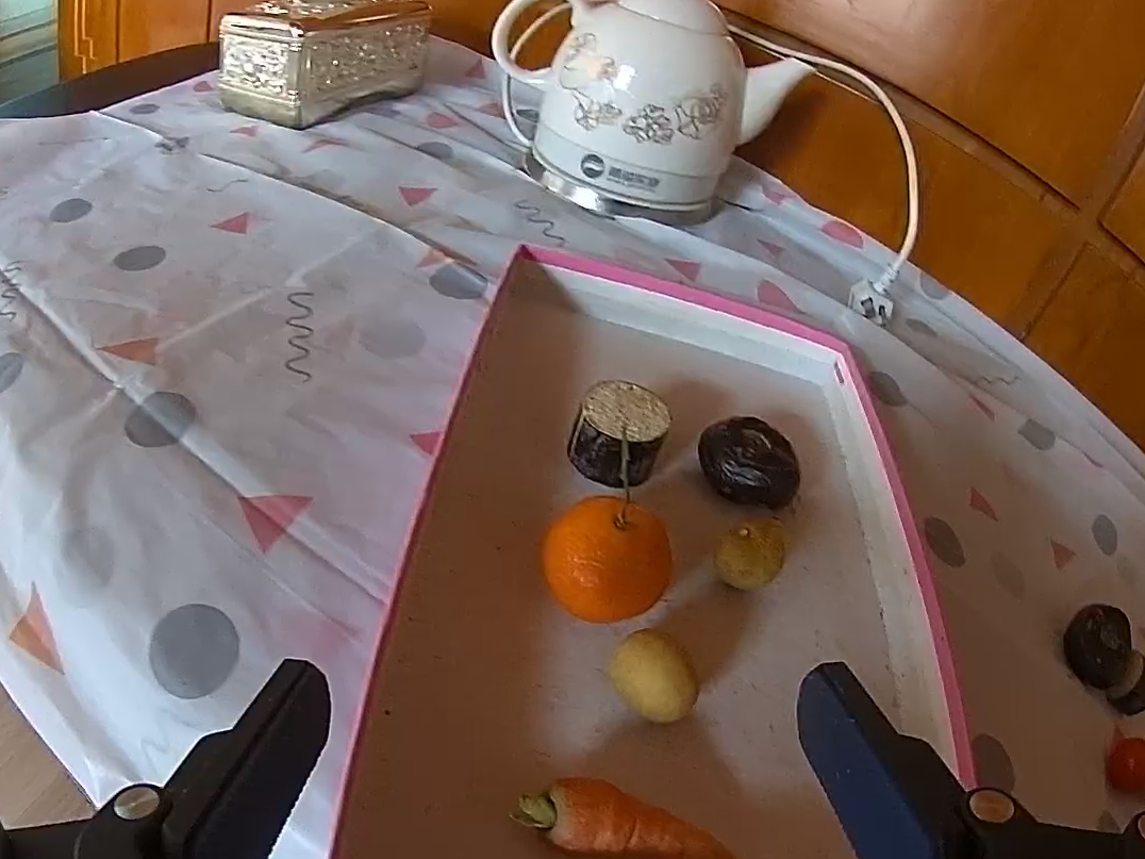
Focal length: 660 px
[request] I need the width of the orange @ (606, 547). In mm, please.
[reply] 39 mm wide.
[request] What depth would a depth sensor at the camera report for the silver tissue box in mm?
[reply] 404 mm, roughly.
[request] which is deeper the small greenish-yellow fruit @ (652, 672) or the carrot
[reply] That would be the small greenish-yellow fruit.
